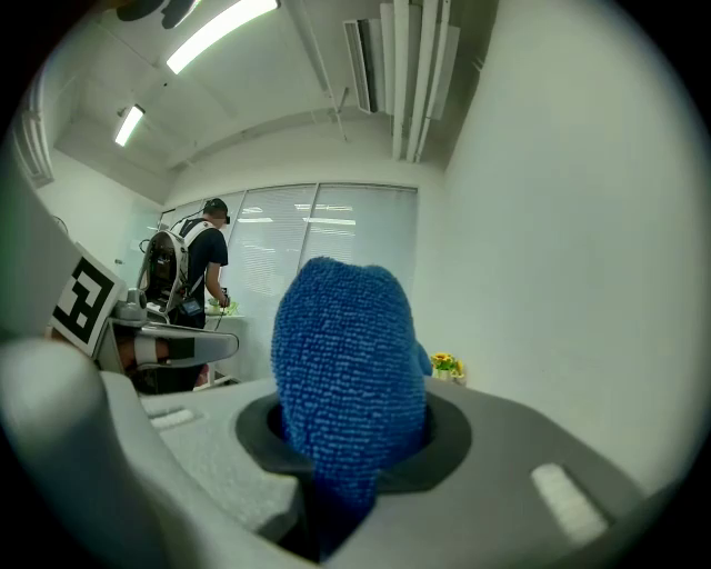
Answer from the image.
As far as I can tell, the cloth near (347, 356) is 0.05 meters from the camera.
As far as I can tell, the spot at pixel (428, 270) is 1.38 meters from the camera.
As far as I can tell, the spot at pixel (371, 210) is 1.58 meters from the camera.
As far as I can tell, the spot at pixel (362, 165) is 1.63 meters from the camera.
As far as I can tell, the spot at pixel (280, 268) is 1.62 meters from the camera.
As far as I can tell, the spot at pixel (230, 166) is 2.00 meters from the camera.
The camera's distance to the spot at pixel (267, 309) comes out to 1.58 meters.
